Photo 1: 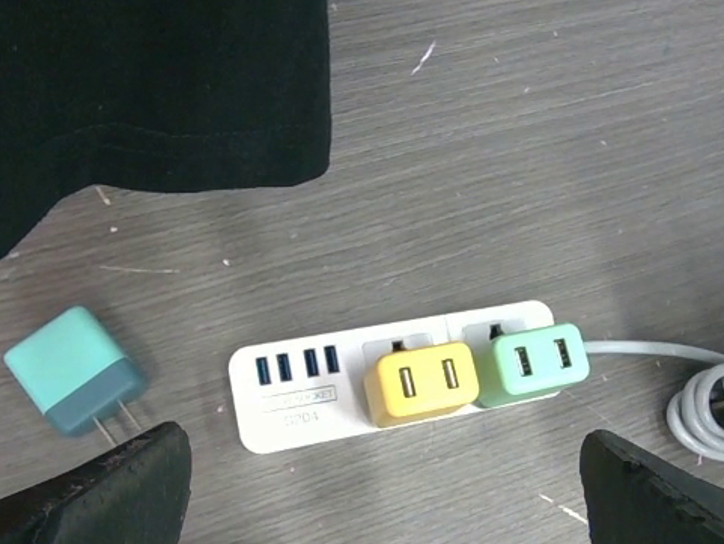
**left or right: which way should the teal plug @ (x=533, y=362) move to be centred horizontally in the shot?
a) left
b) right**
a)

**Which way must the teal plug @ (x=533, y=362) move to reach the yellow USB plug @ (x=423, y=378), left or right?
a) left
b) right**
a)

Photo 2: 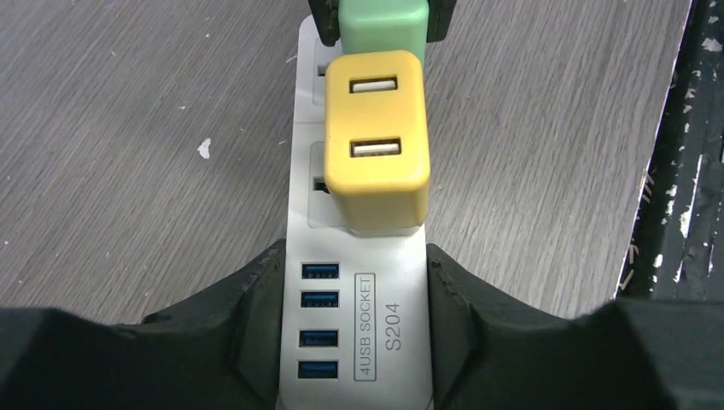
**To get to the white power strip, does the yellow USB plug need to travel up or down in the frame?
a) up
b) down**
b)

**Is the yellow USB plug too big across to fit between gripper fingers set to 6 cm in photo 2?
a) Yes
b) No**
b)

